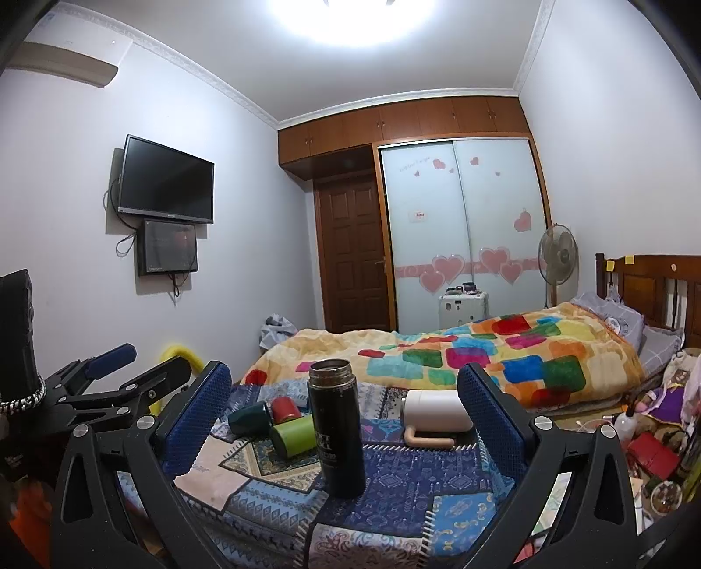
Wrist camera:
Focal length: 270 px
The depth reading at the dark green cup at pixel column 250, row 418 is 0.49 m.
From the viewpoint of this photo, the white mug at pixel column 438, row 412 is 0.44 m away.
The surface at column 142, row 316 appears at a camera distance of 1.13 m.
